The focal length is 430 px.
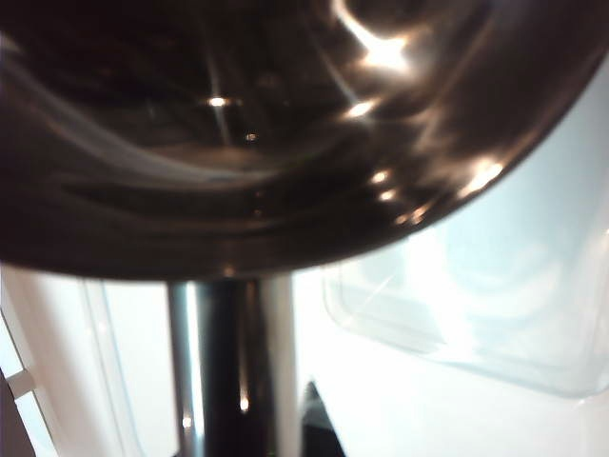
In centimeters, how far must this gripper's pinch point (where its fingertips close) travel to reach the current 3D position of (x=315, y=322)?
4.4

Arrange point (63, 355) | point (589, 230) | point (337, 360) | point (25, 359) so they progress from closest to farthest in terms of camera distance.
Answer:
point (589, 230)
point (337, 360)
point (63, 355)
point (25, 359)

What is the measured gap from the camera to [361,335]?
0.204 meters

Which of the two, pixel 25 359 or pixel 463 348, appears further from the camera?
pixel 25 359

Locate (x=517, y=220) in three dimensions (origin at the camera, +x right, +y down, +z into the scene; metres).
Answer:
(0.074, -0.004, 0.155)

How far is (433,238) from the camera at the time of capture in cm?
17.2

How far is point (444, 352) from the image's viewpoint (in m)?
0.184

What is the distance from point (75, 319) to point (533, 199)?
1.110 feet

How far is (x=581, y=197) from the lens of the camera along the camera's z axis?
0.468 feet

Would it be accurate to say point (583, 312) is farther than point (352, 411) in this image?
No

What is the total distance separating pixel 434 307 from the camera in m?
0.181

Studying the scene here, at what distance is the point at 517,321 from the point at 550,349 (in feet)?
0.049

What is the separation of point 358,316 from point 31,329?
341mm

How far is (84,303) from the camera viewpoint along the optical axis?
33.1 centimetres

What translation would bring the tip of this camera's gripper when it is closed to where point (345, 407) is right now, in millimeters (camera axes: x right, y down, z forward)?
(37, 6, 3)

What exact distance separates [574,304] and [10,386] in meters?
0.479

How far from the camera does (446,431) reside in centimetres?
19.4

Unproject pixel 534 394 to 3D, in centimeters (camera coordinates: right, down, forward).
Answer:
(8.7, 6.4, 16.9)

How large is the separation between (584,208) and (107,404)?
368 mm

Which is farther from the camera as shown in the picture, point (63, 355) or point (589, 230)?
point (63, 355)

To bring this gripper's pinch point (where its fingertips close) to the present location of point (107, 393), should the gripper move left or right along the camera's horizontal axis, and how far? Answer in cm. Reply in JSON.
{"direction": "left", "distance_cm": 14.7}

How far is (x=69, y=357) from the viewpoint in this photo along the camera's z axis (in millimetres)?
369

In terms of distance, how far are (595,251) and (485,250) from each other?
0.034 m

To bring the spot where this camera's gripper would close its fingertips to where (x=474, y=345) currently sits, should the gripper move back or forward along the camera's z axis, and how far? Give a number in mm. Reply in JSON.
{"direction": "back", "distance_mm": 42}

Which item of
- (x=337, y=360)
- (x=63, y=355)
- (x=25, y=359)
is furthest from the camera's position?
(x=25, y=359)

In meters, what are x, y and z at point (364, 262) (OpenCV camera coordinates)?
(0.024, 0.014, 0.191)

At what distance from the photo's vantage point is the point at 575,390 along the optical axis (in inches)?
6.33
